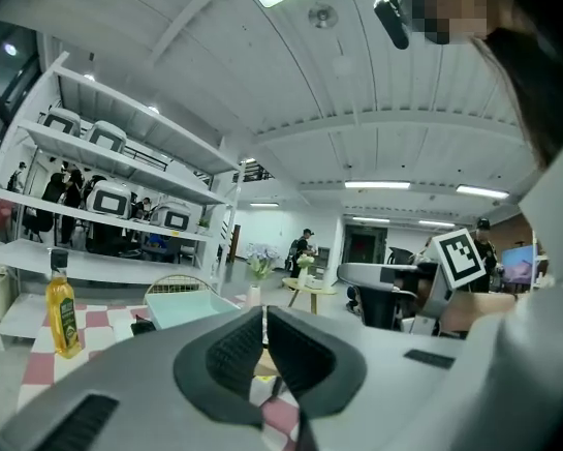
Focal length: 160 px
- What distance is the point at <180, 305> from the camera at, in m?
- 0.27 meters
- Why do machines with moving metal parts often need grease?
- Grease reduces friction and wear between the parts as they rub together.
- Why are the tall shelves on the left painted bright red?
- They aren't red; the tall shelves on the left are white.
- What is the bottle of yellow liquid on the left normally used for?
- Cooking or dressing food
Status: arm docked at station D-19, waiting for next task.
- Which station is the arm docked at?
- Station D-19
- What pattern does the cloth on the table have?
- It has a pink and white checked pattern.
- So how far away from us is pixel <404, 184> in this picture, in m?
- 2.47 meters
